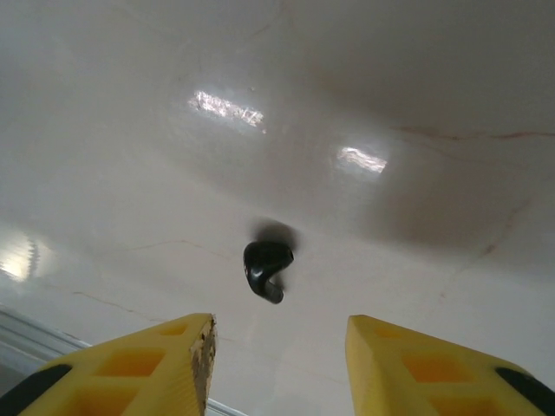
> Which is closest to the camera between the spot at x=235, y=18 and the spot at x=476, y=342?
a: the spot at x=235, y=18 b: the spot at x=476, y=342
a: the spot at x=235, y=18
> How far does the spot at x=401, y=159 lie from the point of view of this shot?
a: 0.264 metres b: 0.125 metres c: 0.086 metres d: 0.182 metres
c: 0.086 metres
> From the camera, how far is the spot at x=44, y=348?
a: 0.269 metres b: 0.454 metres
a: 0.269 metres
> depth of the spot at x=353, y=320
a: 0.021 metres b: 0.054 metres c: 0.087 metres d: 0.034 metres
c: 0.087 metres
